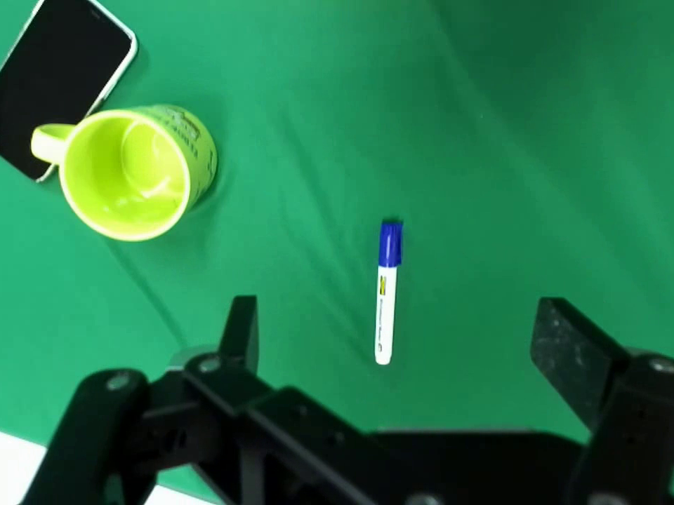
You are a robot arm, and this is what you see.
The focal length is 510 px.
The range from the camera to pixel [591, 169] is 43.1 cm.
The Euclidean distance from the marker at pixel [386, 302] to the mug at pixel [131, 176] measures 24.0 cm.
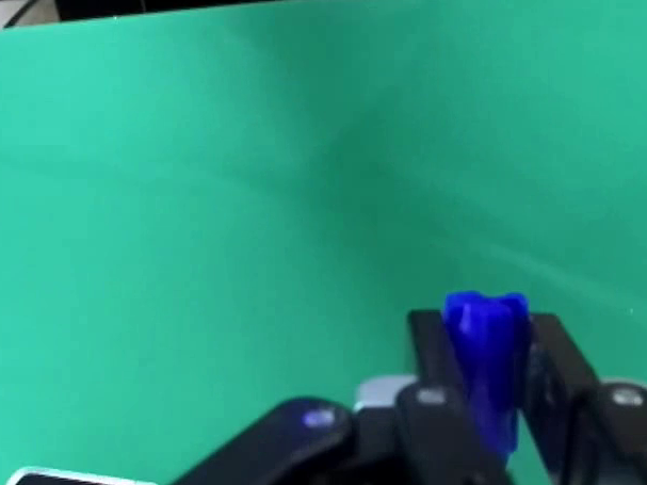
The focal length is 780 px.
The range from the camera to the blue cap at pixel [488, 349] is 16.2 cm.
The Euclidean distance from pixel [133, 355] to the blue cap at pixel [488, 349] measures 27.4 cm.
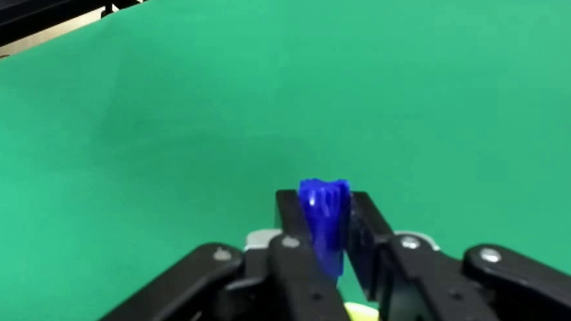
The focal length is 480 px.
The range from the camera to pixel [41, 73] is 38.7 cm.
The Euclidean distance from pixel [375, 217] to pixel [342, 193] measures 2.3 cm.
